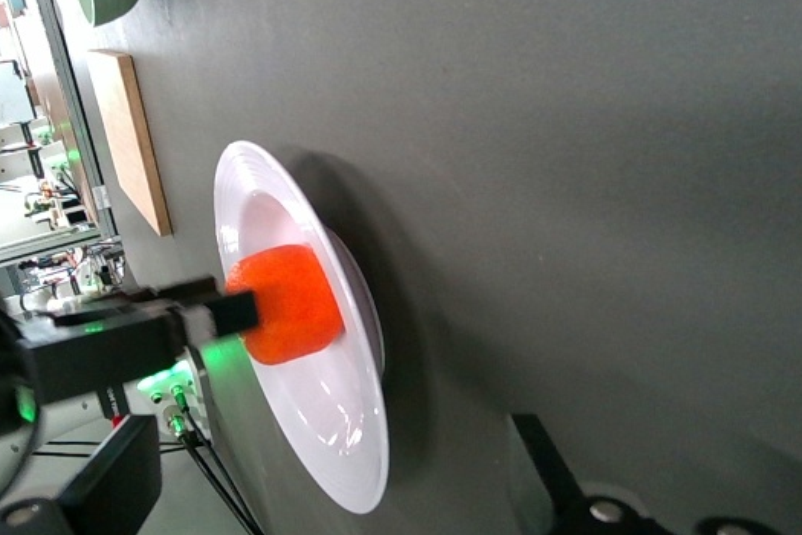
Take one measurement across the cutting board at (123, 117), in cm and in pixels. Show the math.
Physical size ≈ 24.1 cm
Edges: (107, 51), (151, 226)
Apparent size = √((151 - 107)² + (226 - 51)²) = 180 px
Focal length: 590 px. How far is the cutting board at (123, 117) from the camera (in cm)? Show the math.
Depth = focal length · physical size / apparent size = 590 · 24.1 / 180 = 79.0 cm
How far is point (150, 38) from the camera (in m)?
0.589
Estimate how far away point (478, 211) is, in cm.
21.3
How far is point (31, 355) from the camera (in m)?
0.236
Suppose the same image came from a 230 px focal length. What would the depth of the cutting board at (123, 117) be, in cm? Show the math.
Depth = focal length · physical size / apparent size = 230 · 24.1 / 180 = 30.8 cm
